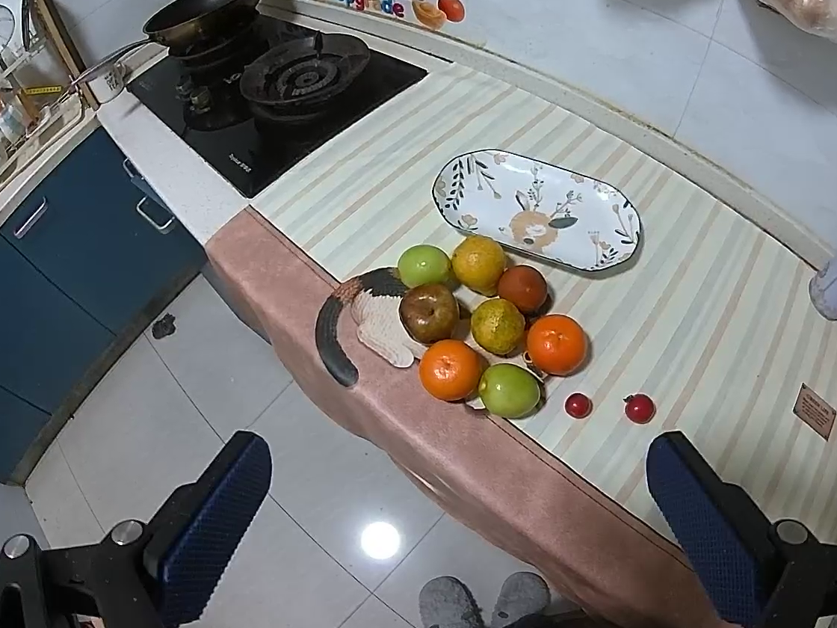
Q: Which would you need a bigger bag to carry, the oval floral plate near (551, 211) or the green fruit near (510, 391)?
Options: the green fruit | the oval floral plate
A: the oval floral plate
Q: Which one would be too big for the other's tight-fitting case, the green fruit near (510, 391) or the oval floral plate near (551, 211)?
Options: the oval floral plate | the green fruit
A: the oval floral plate
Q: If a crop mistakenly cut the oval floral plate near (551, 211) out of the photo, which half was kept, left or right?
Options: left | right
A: left
